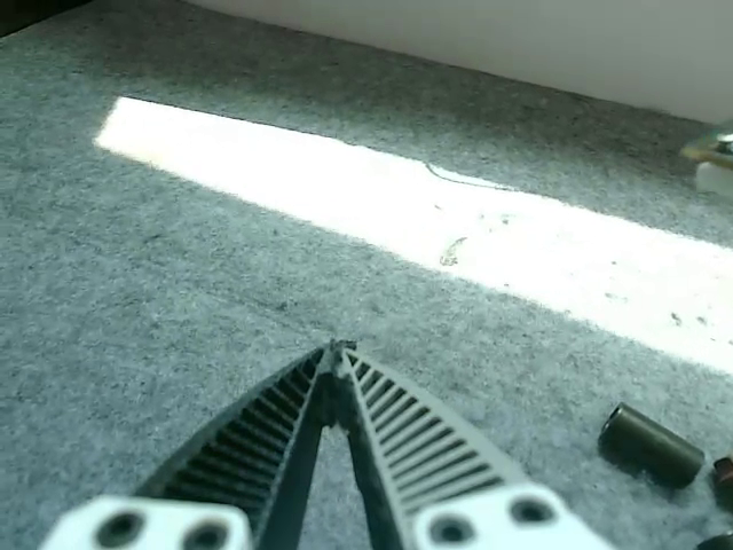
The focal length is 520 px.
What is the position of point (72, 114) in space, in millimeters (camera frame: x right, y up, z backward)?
(-206, 113, -362)

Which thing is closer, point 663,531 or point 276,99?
point 663,531

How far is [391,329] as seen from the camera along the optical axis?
0.820 feet

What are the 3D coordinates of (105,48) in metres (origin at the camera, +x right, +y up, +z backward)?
(-0.216, 0.188, -0.428)

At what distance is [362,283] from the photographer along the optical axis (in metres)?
0.27

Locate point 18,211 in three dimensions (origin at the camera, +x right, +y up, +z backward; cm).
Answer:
(-19.8, 3.7, -29.4)

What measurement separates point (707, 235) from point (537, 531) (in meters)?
0.30

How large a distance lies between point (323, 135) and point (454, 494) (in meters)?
0.31

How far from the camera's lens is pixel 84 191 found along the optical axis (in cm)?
30.8

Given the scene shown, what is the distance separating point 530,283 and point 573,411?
7.4 centimetres

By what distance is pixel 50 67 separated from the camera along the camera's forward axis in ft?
1.33

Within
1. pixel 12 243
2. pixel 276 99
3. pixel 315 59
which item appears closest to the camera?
pixel 12 243

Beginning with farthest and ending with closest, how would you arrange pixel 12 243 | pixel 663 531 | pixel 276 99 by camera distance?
1. pixel 276 99
2. pixel 12 243
3. pixel 663 531

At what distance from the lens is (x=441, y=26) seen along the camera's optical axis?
1.392 ft

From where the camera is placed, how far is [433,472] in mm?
86

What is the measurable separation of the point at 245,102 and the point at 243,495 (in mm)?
348

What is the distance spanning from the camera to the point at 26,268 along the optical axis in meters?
0.27

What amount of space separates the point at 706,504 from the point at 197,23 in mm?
503

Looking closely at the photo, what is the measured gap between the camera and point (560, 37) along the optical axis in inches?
15.59

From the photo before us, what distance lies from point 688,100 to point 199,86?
0.37 m

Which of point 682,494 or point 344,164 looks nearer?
point 682,494

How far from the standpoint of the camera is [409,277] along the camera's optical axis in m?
0.27

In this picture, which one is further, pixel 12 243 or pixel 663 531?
pixel 12 243
